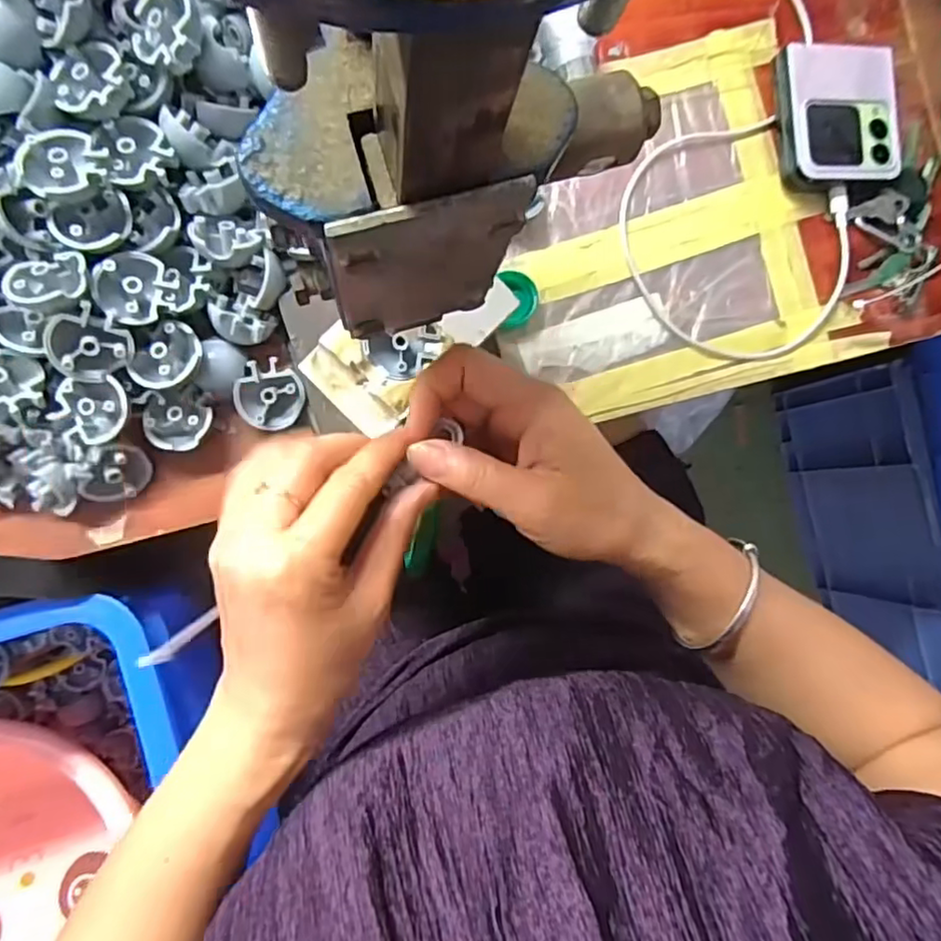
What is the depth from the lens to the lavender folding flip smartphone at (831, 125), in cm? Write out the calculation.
Opposite edges: (825, 44), (825, 190)
Actual size across the view ≈ 9.5 cm
Size in pixels = 190 − 44 = 146 px
Focal length ≈ 630 px
Distance = focal length × actual size / size in pixels = 630 × 9.5 / 146 = 41.0 cm
